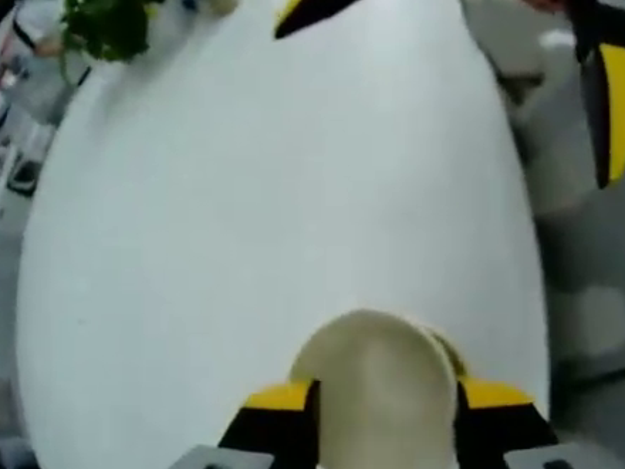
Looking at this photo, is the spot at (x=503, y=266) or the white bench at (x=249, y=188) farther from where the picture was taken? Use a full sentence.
Ranking the spot at (x=503, y=266) and the white bench at (x=249, y=188) by depth, the farther comes out as the white bench at (x=249, y=188).
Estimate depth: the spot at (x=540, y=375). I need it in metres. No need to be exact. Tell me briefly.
The depth of the spot at (x=540, y=375) is 0.17 metres.
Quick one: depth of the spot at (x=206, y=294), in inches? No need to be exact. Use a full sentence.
From where the picture was taken, the spot at (x=206, y=294) is about 11 inches away.
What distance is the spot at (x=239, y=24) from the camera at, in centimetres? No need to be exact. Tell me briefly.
The spot at (x=239, y=24) is at a depth of 45 centimetres.
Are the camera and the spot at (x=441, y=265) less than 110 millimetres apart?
no
